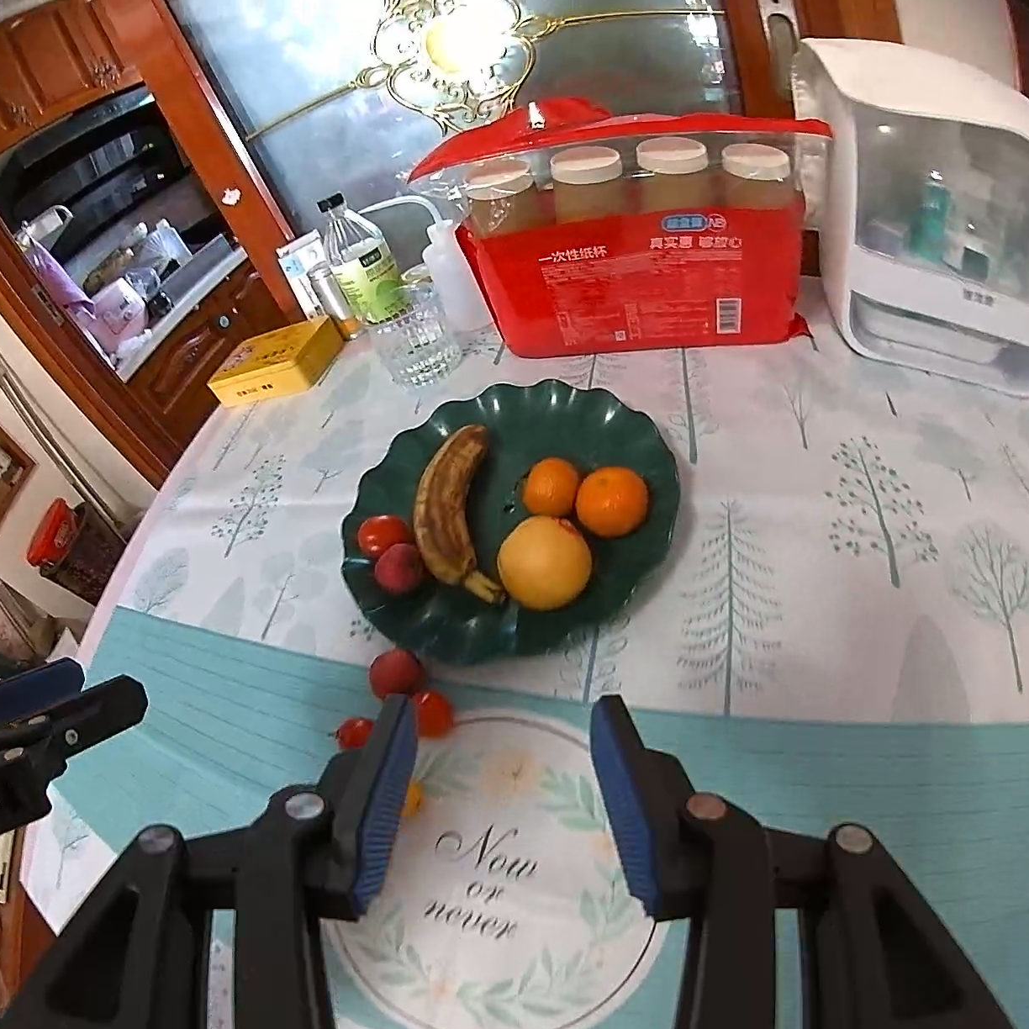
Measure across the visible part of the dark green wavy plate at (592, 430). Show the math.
Real size: about 23.8 cm
Opposite edges: (357, 602), (661, 438)
Size in the image = sqrt((661 - 357)^2 + (602 - 438)^2) = 345 px
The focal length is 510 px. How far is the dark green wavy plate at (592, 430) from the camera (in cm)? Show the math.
Depth = focal length * real size / size in the image = 510 * 23.8 / 345 = 35.2 cm
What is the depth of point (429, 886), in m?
0.247
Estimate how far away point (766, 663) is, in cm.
26.1
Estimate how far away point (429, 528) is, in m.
0.331
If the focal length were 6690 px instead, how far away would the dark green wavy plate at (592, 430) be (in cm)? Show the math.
Depth = focal length * real size / size in the image = 6690 * 23.8 / 345 = 461.5 cm
